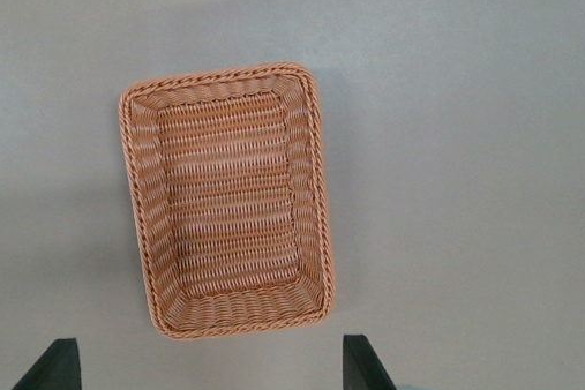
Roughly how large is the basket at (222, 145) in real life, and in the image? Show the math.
Real size: about 33.5 cm
Edge pixels: (213, 72), (248, 332)
Apparent size = sqrt((248 - 213)^2 + (332 - 72)^2) = 262 px
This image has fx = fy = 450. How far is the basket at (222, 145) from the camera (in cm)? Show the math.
Depth = focal length * real size / apparent size = 450 * 33.5 / 262 = 57.5 cm
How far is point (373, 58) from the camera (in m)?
0.587
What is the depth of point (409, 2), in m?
0.575
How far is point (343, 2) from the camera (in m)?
0.576
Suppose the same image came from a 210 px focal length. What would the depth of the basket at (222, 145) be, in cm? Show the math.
Depth = focal length * real size / apparent size = 210 * 33.5 / 262 = 26.9 cm
